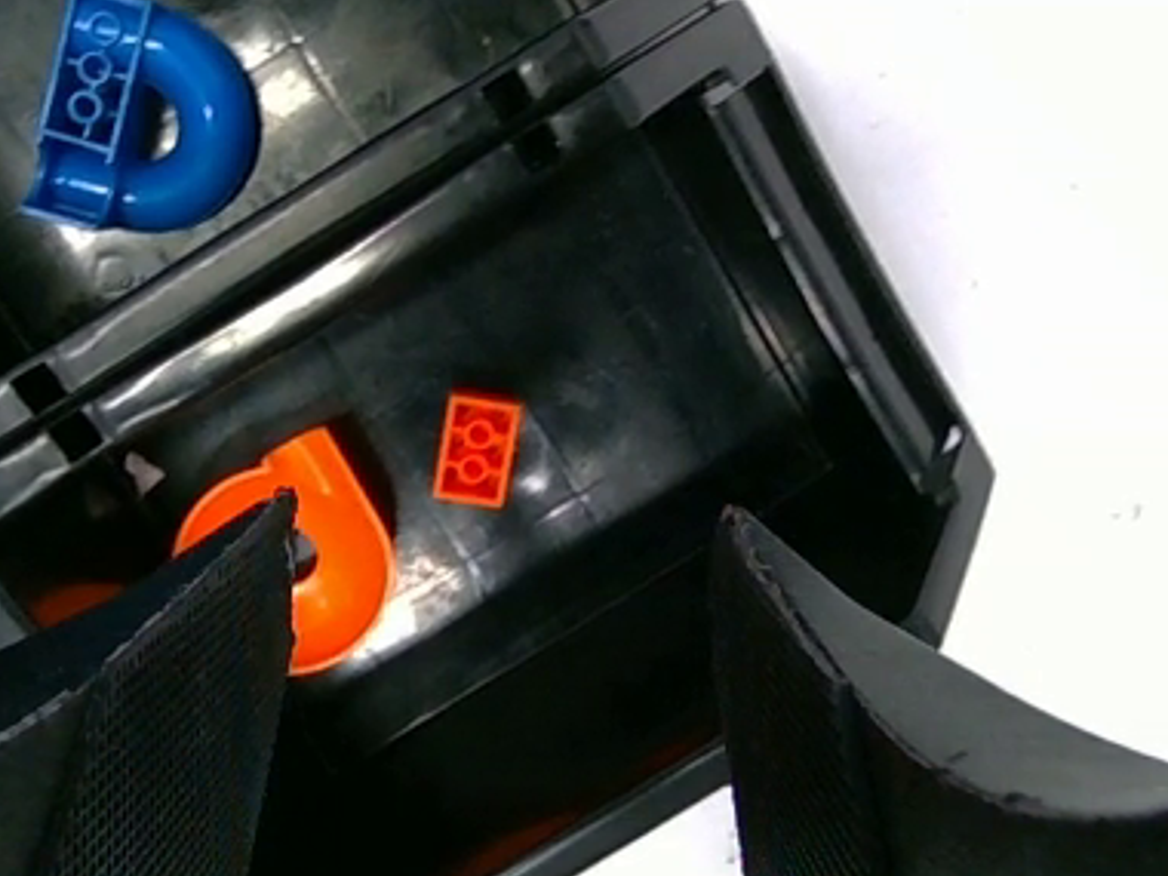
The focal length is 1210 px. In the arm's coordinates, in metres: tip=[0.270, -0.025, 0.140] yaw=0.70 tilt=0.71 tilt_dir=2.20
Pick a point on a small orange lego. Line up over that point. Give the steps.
Small orange lego: pixel (484, 422)
Where the gripper would land: (490, 360)
Error right in the picture: about -0.002 m
Error up in the picture: about -0.013 m
Picture right, in the arm's axes = (cos(yaw), sin(yaw)) = (cos(0.70), sin(0.70)) = (0.765, 0.644)
Picture up, in the arm's axes = (-sin(yaw), cos(yaw)) = (-0.644, 0.765)
Move = error right * picture right + error up * picture up = -0.002 * (0.765, 0.644) + (-0.013) * (-0.644, 0.765) = (0.007, -0.011) m
Goal = tip + move = (0.270, -0.025) + (0.007, -0.011) = (0.277, -0.036) m
Distance to move = sqrt(0.007^2 + (-0.011)^2) = 0.013 m
Lined up already (within 0.02 m)? 0.013 < 0.02, so yes
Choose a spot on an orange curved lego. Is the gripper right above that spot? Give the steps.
Orange curved lego: pixel (342, 597)
Where the gripper would land: (490, 360)
Error right in the picture: about -0.033 m
Error up in the picture: about -0.050 m
Picture right, in the arm's axes = (cos(yaw), sin(yaw)) = (cos(0.70), sin(0.70)) = (0.765, 0.644)
Picture up, in the arm's axes = (-sin(yaw), cos(yaw)) = (-0.644, 0.765)
Move = error right * picture right + error up * picture up = -0.033 * (0.765, 0.644) + (-0.050) * (-0.644, 0.765) = (0.007, -0.060) m
Goal = tip + move = (0.270, -0.025) + (0.007, -0.060) = (0.277, -0.085) m
Distance to move = sqrt(0.007^2 + (-0.060)^2) = 0.060 m
Lined up (within 0.02 m)? 0.060 >= 0.02, so no
